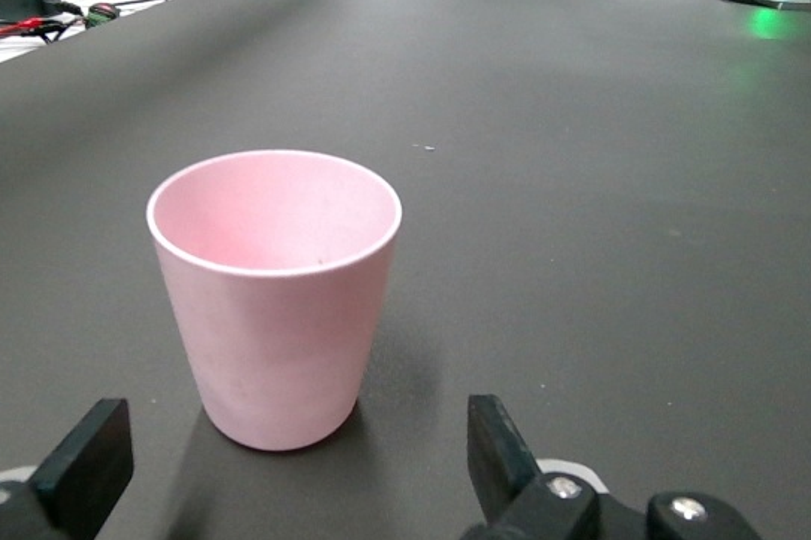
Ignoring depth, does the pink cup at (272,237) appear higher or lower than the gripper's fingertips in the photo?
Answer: higher
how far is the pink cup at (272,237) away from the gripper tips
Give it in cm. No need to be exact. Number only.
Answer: 8
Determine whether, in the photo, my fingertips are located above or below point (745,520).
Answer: above
